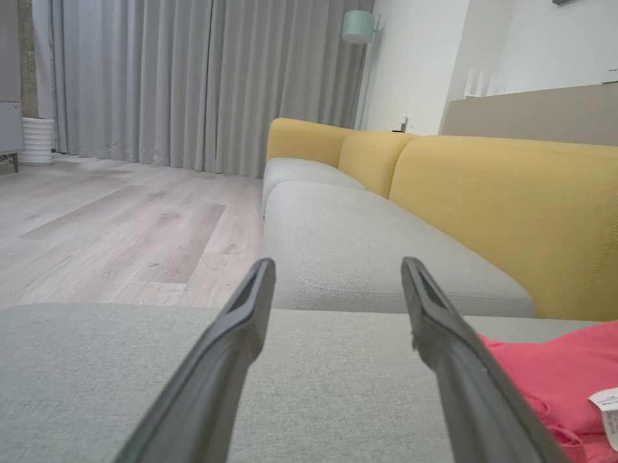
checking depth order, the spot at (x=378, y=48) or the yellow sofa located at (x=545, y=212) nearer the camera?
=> The yellow sofa located at (x=545, y=212)
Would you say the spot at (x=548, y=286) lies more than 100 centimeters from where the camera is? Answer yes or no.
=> No
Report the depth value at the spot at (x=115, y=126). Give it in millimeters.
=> ~3266 millimeters
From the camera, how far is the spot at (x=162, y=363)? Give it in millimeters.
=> ~279 millimeters
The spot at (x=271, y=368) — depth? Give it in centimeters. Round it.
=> ~28 centimeters
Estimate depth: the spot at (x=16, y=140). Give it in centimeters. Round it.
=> ~223 centimeters
